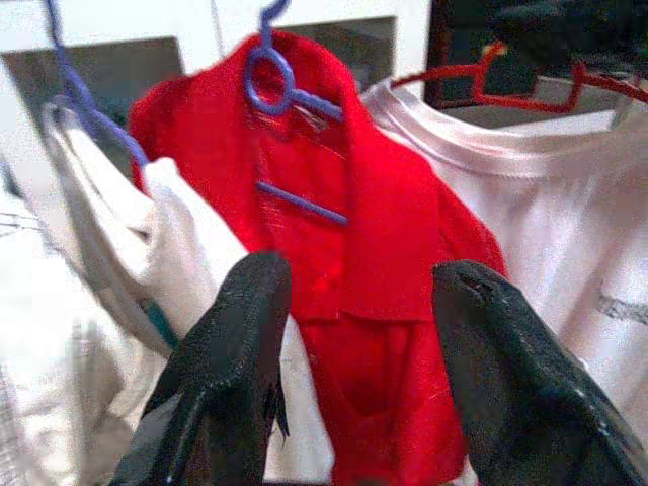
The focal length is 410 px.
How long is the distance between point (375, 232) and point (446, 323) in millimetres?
157

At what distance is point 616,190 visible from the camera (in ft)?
0.913

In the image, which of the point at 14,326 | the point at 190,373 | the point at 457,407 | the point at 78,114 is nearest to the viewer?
the point at 190,373

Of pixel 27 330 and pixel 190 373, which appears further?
pixel 27 330

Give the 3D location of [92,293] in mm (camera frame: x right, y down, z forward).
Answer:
(-117, 24, 203)

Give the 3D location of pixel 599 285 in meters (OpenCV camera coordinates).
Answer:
(0.195, 0.028, 0.294)

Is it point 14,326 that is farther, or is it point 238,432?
point 14,326

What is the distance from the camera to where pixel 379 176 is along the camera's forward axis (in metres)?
0.241

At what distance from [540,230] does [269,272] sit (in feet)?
0.945

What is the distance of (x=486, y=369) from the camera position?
73 millimetres

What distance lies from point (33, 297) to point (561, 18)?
0.302 metres

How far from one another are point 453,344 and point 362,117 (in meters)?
0.178

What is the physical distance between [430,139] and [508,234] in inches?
3.93

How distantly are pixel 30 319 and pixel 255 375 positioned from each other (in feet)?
0.578

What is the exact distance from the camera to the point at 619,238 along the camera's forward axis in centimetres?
28.0

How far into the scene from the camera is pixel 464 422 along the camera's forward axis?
0.083 metres

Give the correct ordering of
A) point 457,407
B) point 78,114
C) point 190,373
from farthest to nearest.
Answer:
1. point 78,114
2. point 457,407
3. point 190,373

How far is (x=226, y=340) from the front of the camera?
6.7cm

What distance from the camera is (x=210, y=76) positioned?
0.278 metres

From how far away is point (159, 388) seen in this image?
6.3 centimetres

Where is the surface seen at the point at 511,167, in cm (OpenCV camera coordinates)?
(13.9, -5.9, 31.1)

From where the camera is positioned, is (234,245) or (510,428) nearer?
(510,428)

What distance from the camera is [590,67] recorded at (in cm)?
23.3
